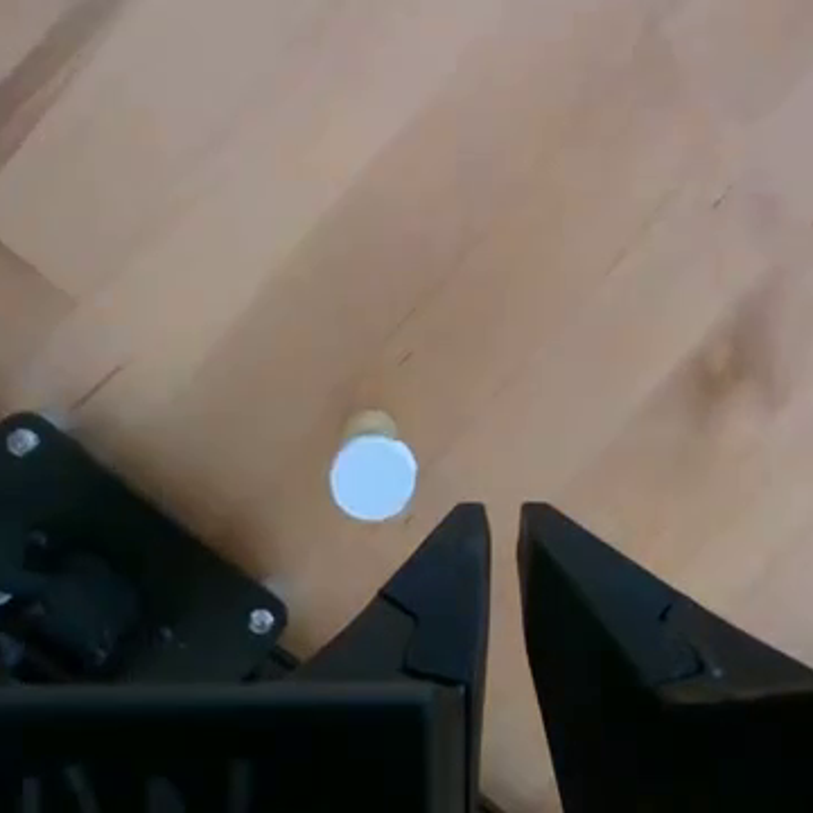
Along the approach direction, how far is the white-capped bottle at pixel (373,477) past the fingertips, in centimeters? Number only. 10.3
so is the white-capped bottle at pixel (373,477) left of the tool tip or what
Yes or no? yes
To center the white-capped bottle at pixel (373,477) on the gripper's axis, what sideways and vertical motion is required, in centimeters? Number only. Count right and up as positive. -2.6, -3.8
